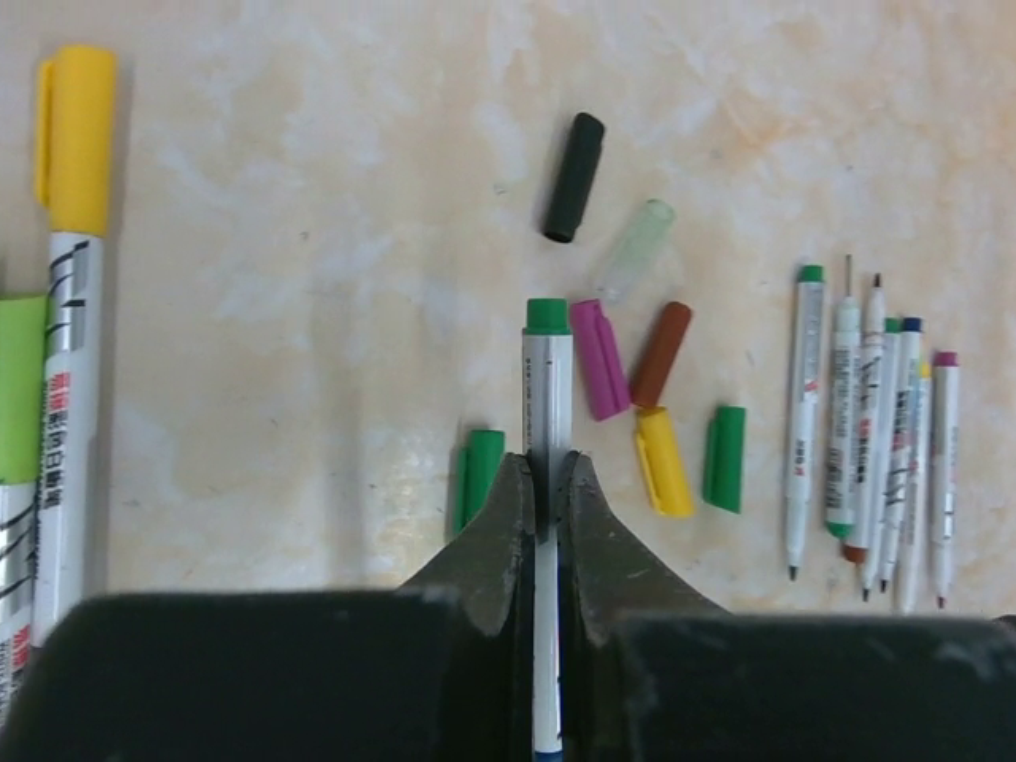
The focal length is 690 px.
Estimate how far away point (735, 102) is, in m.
0.28
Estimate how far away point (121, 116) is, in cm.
16.3
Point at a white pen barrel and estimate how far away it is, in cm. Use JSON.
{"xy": [69, 477], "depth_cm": 15.2}
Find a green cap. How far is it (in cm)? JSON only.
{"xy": [7, 321], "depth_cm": 14.3}
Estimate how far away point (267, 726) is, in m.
0.03
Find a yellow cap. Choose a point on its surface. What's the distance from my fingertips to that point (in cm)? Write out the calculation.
Where the fingertips would meet: pixel (549, 470), depth ≈ 14.9 cm
Yellow cap: pixel (76, 78), depth ≈ 15.0 cm
Ahead = object depth - fingertip depth = 15.0 - 14.9 = 0.1 cm
Right of the fingertips ≈ -10.5 cm
Down from the fingertips ≈ -8.6 cm
Distance = √(ahead² + right² + down²) = √(0.1² + (-10.5)² + (-8.6)²) = 13.6 cm
